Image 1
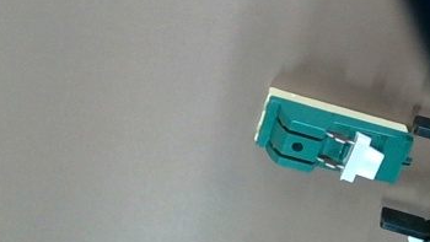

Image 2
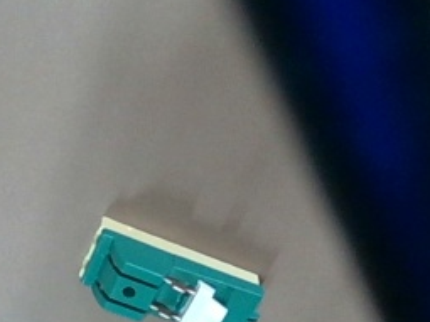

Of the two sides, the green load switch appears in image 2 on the left.
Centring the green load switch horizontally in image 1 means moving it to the left.
